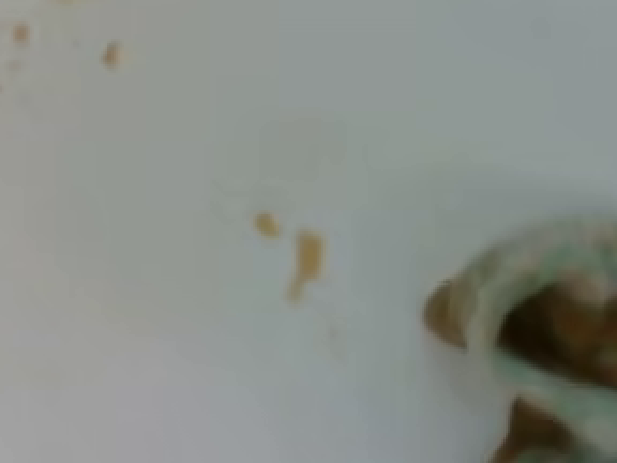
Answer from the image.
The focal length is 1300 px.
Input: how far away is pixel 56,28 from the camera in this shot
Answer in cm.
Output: Depth: 46.9 centimetres.
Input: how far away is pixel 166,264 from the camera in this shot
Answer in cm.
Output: Depth: 42.0 centimetres.
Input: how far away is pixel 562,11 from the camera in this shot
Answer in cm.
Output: Depth: 49.5 centimetres.
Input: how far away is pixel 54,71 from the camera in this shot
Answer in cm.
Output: Depth: 45.8 centimetres.
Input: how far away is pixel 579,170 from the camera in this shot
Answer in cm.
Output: Depth: 45.3 centimetres.
